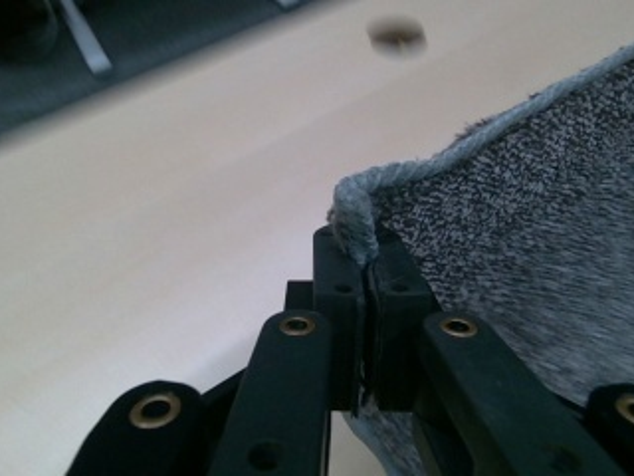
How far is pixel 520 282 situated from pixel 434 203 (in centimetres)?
5.4

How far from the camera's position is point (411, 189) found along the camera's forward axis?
0.151 meters

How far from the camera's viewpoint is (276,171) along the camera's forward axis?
0.947ft

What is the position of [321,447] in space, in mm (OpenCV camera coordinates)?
(1, 25, 52)

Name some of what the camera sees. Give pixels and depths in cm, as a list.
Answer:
- cloth (591, 229): 19.3 cm

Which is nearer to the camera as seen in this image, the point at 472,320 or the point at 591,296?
the point at 472,320

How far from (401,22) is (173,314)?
329 mm

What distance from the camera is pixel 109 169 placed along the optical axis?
0.297 meters

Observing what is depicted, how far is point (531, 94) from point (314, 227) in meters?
0.206

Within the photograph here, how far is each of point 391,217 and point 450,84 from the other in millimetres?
233

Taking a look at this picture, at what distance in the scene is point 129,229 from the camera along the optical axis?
26.6 cm

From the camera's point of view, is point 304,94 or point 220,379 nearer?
point 220,379

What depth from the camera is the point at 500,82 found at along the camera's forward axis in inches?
13.23

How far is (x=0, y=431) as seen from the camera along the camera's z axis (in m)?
0.198

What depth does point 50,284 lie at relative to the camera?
0.244 metres

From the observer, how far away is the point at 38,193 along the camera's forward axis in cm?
28.7

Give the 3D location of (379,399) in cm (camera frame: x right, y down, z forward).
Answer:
(1.2, 3.1, 8.3)

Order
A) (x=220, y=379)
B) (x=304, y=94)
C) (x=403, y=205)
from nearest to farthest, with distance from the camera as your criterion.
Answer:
(x=403, y=205), (x=220, y=379), (x=304, y=94)
